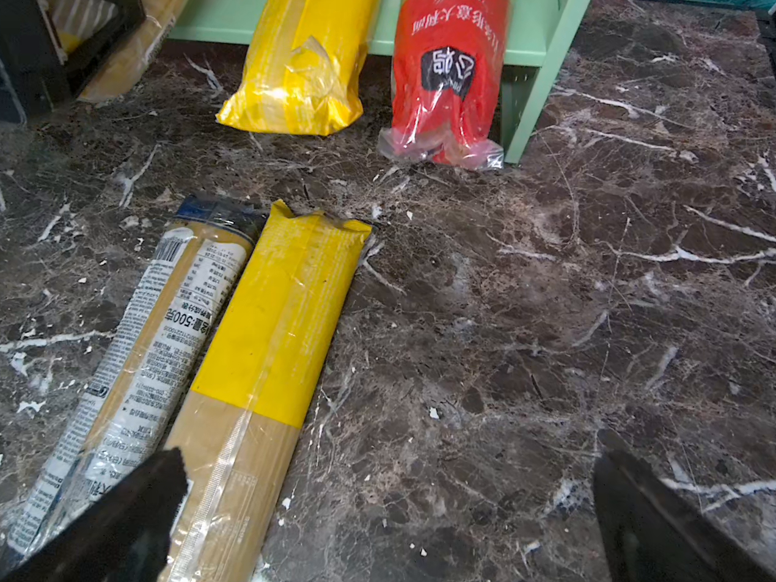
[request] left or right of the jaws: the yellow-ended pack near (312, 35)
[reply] left
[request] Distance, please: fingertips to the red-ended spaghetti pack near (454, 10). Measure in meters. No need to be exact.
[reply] around 0.22 m
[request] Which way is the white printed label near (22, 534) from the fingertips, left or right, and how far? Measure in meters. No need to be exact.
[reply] 0.22 m left
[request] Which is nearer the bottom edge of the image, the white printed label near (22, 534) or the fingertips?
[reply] the white printed label near (22, 534)
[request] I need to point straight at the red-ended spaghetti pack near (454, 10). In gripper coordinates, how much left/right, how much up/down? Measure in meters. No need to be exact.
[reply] 0.04 m right / 0.09 m up
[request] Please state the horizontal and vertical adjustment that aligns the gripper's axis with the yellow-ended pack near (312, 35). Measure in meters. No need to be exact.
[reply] 0.04 m left / 0.08 m up
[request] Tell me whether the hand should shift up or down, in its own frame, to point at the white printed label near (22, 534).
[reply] down
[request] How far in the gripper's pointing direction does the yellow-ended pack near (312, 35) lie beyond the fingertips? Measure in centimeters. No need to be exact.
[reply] around 20 cm
